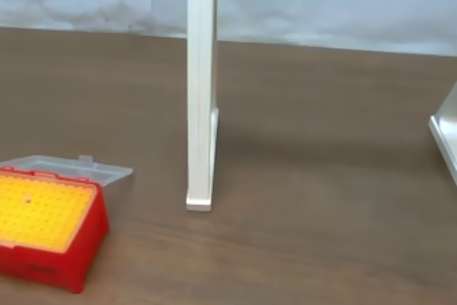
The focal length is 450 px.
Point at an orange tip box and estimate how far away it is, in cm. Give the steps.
Position in the image: (26, 227)
Opposite edges: (16, 276), (37, 172)
Span in pixels = sqrt((37 - 16)**2 + (276 - 172)**2) = 106 px
Real span ~ 9.8 cm
Distance = focal length * real span / span in pixels = 450 * 9.8 / 106 = 41.6 cm
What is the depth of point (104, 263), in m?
0.425
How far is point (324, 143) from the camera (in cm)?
53.0
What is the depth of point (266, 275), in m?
0.405
